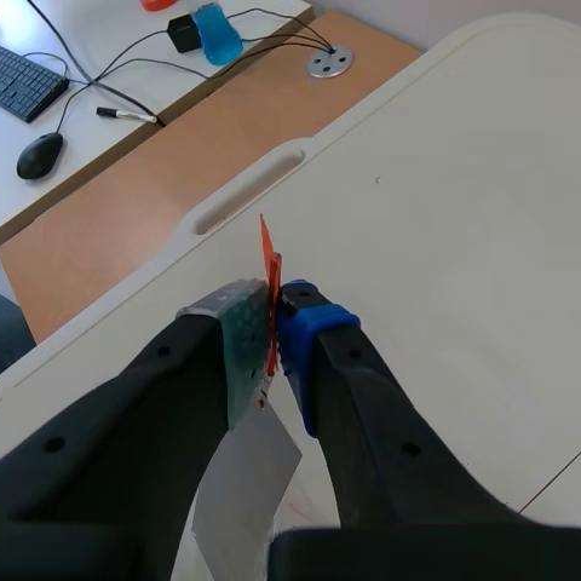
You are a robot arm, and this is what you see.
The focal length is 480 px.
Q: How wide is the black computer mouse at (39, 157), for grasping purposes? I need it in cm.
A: 5.2
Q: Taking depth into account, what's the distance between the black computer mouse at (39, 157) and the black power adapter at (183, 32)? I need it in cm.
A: 32.9
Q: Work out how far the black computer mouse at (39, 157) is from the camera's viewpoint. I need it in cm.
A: 77.9
